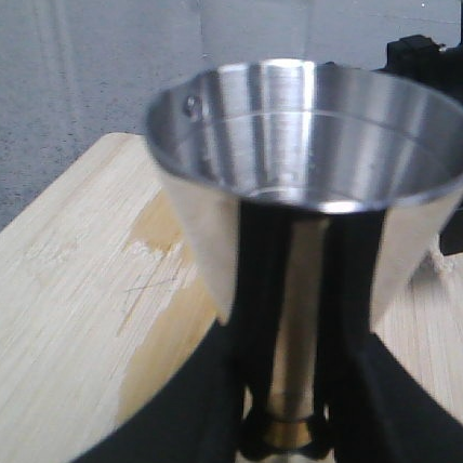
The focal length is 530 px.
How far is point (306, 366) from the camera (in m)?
0.082
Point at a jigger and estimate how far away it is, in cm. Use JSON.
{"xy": [316, 179], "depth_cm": 10.7}
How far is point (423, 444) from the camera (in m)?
0.070
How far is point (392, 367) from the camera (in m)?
0.090
